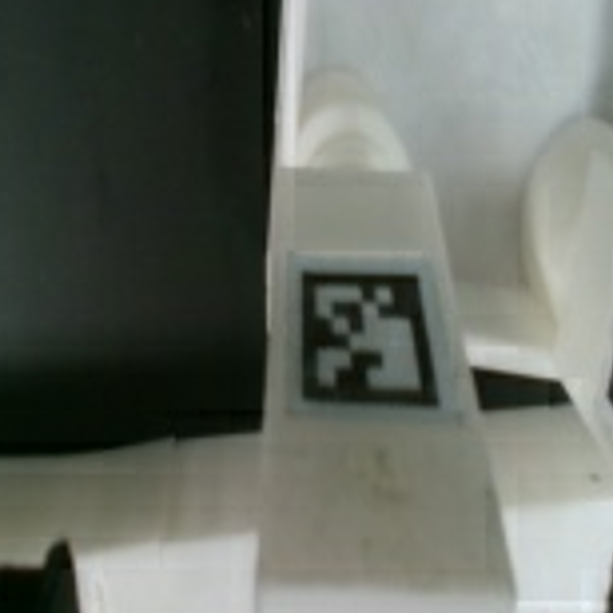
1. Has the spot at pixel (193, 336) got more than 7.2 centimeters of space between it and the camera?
Yes.
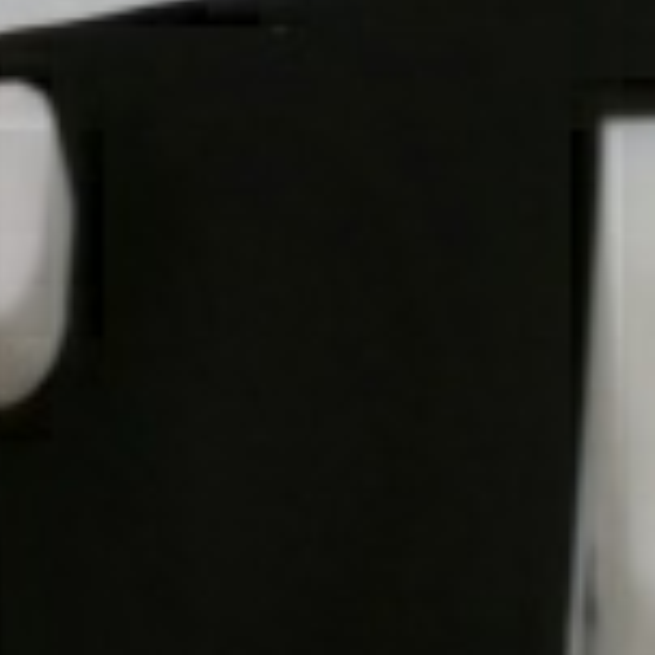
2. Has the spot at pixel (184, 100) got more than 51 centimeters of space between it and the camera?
No.
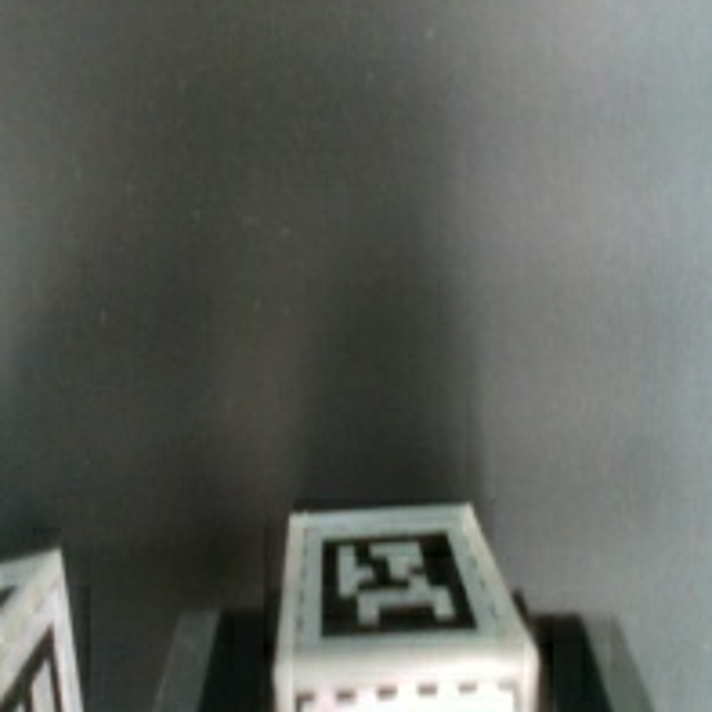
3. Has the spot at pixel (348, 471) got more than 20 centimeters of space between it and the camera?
No.
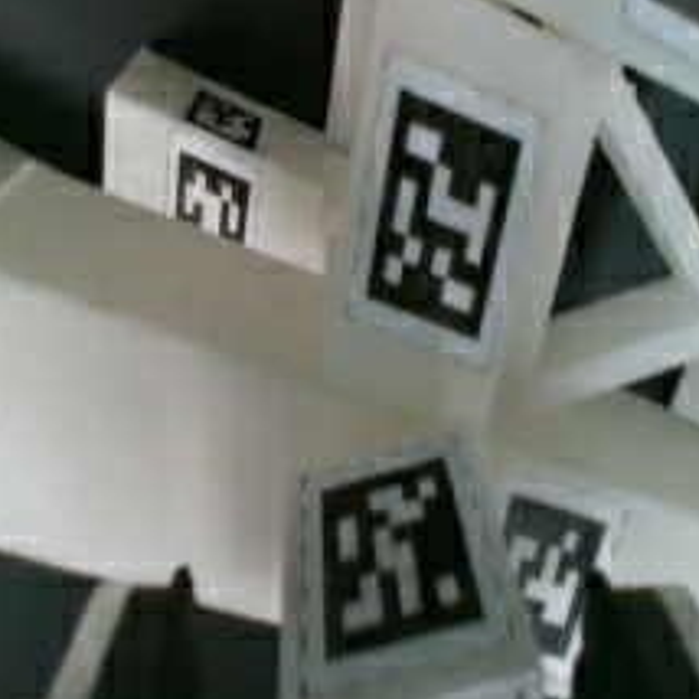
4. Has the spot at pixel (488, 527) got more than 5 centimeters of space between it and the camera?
Yes.
